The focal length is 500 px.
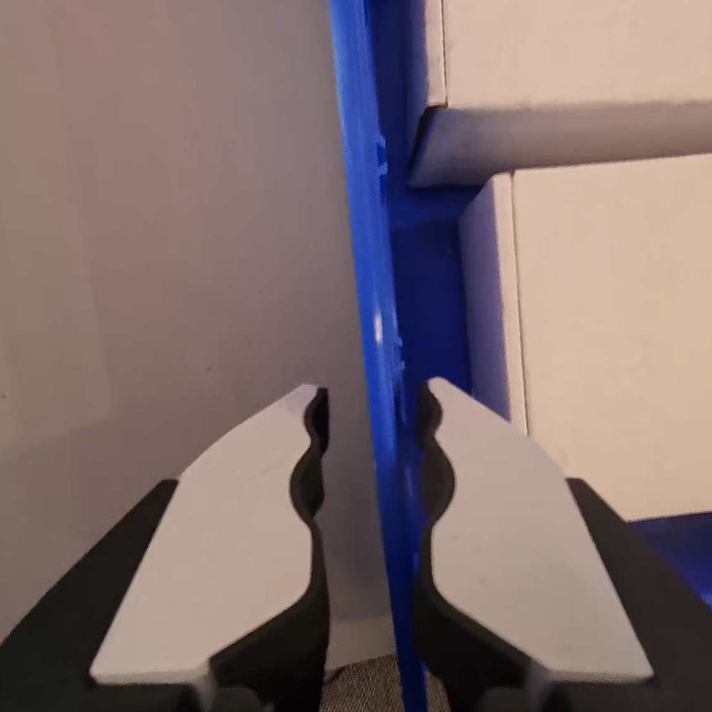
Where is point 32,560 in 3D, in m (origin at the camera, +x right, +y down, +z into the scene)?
(-0.131, 0.085, 0.200)

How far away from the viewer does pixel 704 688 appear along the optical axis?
5.3 centimetres

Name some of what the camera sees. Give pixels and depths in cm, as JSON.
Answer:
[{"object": "pale desk", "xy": [32, 154], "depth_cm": 20.3}, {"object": "blue bin", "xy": [429, 245], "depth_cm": 19.2}]

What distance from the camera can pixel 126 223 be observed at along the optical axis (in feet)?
0.664

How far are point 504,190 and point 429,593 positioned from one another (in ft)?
0.380

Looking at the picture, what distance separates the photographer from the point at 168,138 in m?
0.203

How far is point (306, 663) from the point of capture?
0.070 meters

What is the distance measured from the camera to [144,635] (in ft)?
0.205

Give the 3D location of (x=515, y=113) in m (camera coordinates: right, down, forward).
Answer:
(0.044, -0.063, 0.147)

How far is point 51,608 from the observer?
6.7 cm

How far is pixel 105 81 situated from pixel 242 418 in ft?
0.428

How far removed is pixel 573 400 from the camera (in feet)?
0.478

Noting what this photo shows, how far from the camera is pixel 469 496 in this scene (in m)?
0.085
